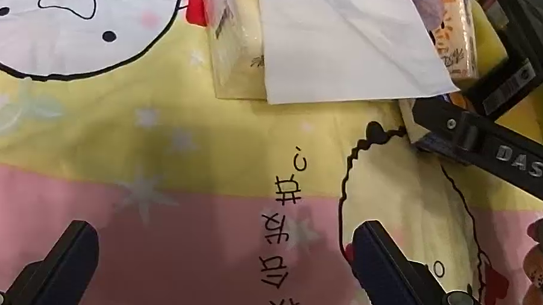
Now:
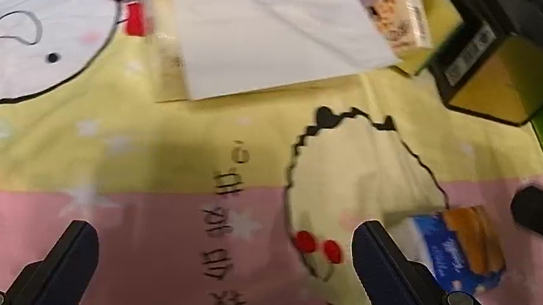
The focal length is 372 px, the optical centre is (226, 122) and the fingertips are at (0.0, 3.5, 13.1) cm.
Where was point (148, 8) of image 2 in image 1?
out of view
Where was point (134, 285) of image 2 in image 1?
[192, 289]
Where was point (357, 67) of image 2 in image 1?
[422, 91]
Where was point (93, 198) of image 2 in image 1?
[151, 194]
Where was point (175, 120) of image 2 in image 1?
[237, 119]
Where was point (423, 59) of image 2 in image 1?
[467, 87]
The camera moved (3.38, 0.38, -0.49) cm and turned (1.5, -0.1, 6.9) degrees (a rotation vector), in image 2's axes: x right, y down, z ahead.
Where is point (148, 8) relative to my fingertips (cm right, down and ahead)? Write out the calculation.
Match in image 1: out of view, so can't triangulate
Depth by eye: about 19.5 cm
Right of the camera: about -4.3 cm
Down from the camera: about -6.3 cm
From the fingertips = (right, down, depth) - fingertips = (-4.3, -6.3, 19.5) - (0.0, 3.5, 13.1) = (-4.3, -9.8, 6.4) cm
Is that point where the fingertips would close? no
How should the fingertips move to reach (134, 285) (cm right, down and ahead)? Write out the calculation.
Match in image 1: (192, 289)
Lens distortion: too large to triangulate
Depth by eye: about 14.3 cm
Right of the camera: about -3.9 cm
Down from the camera: about 6.9 cm
From the fingertips = (right, down, depth) - fingertips = (-3.9, 6.9, 14.3) - (0.0, 3.5, 13.1) = (-3.9, 3.4, 1.2) cm
Is that point where the fingertips would close? no
